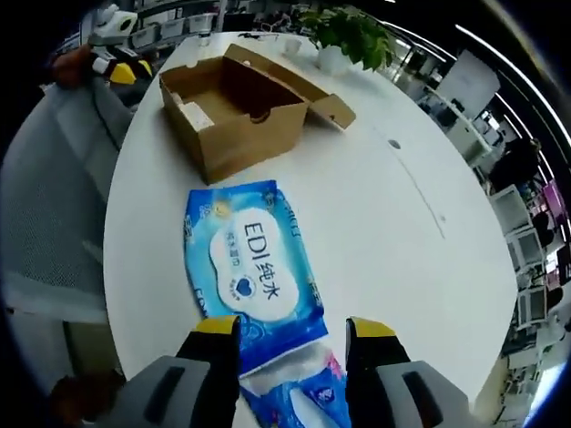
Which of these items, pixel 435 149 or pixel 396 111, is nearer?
pixel 435 149

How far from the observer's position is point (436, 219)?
12.20 inches

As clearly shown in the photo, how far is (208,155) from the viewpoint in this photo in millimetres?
196

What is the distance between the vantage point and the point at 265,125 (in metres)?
0.22

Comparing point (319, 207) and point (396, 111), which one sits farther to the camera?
point (396, 111)

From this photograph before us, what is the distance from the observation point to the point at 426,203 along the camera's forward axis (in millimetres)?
325

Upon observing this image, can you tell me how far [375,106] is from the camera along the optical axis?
511 mm

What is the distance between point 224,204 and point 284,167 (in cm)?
12.6

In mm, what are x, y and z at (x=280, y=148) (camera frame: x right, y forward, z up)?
(-7, 280, 99)

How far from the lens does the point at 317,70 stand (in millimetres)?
575

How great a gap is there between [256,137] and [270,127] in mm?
21

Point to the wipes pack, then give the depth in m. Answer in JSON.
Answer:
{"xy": [251, 277], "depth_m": 0.164}

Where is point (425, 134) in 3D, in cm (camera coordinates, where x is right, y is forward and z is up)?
(51.4, 53.3, 31.0)

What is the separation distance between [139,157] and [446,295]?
57.9 centimetres

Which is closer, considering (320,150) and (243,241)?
(243,241)

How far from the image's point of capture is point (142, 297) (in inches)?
6.16

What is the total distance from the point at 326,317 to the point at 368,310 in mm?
58

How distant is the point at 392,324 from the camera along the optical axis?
0.19 metres

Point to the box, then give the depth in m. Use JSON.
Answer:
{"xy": [233, 104], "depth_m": 0.345}
